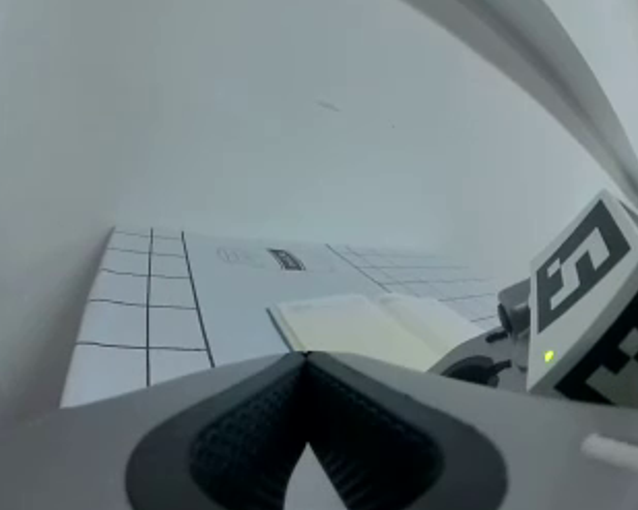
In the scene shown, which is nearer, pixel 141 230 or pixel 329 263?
pixel 141 230

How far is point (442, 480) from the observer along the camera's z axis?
49 millimetres

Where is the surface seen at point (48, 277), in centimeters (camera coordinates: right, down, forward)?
(-44.8, 5.2, 42.5)

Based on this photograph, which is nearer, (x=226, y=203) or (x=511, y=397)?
(x=511, y=397)

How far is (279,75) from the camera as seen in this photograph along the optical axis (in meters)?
0.483

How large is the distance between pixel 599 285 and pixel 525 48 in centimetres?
110.3

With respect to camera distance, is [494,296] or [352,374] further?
[494,296]

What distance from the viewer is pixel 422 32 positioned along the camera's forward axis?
57.3cm

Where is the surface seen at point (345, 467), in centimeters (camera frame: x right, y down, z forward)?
(0.8, 6.4, 8.6)

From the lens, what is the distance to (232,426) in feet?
0.232

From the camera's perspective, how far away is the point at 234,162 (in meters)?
0.508

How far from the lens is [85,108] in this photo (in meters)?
0.364

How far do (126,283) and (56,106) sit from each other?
11.94 inches

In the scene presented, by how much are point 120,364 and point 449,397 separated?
0.229 m

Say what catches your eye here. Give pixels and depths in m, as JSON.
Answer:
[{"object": "bare white wall", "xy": [273, 96], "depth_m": 0.493}]

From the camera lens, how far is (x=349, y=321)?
1.239 feet

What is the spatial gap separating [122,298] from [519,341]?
329 millimetres

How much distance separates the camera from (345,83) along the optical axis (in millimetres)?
545
